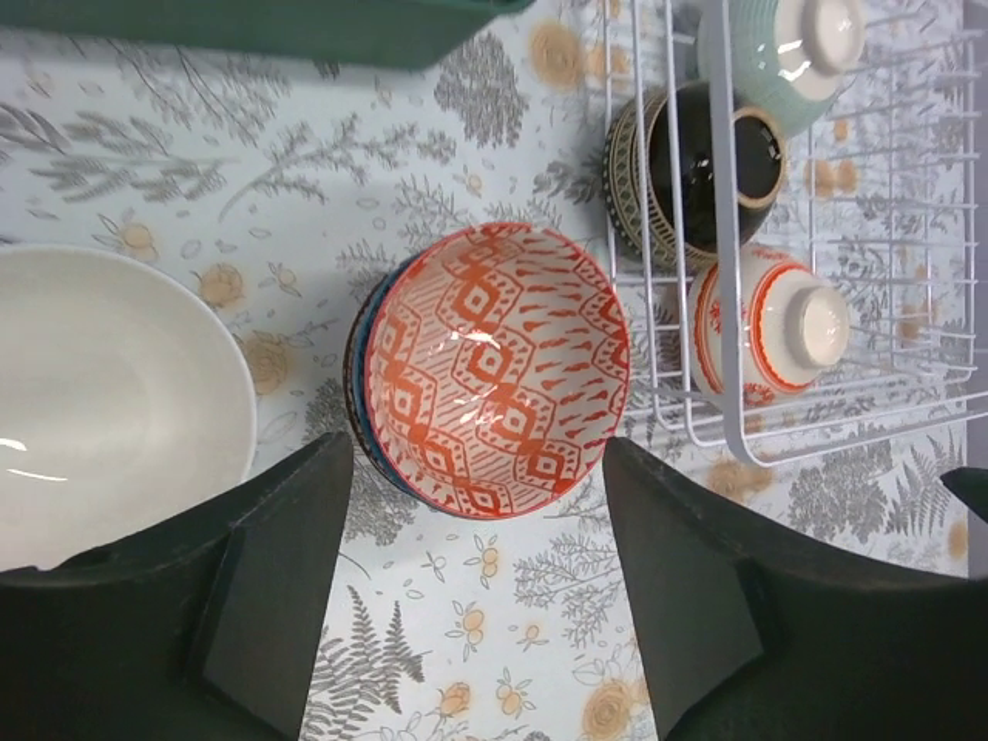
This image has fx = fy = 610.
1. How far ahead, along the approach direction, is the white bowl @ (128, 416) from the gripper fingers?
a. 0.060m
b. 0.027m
a
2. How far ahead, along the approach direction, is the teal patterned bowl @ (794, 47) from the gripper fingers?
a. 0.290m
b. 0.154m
a
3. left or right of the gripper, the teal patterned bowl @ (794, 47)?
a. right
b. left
a
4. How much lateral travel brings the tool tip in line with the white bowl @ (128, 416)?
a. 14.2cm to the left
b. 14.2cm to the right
a
